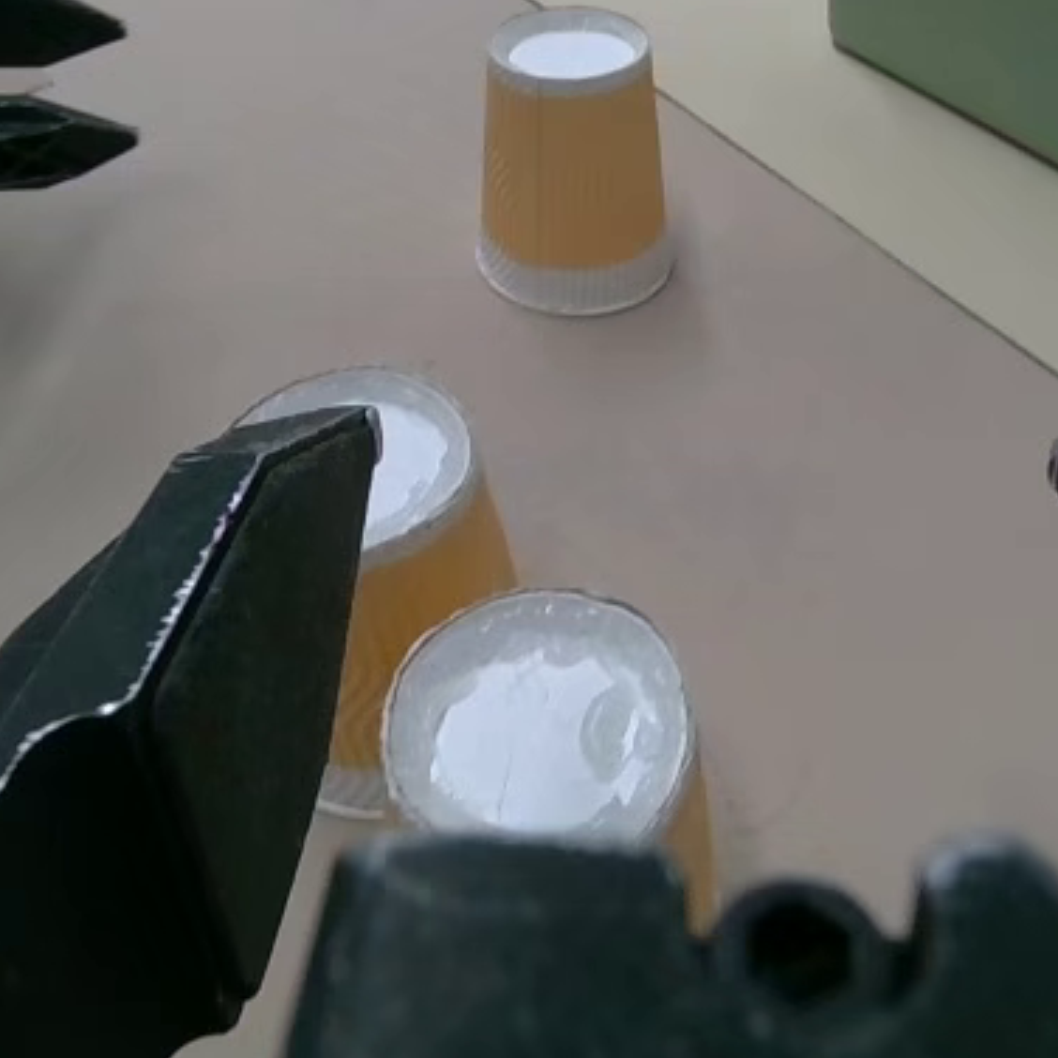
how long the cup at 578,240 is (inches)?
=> I'd guess 3.9in.
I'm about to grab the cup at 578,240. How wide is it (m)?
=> About 0.057m.
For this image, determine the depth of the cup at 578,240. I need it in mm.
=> About 364mm from the camera.
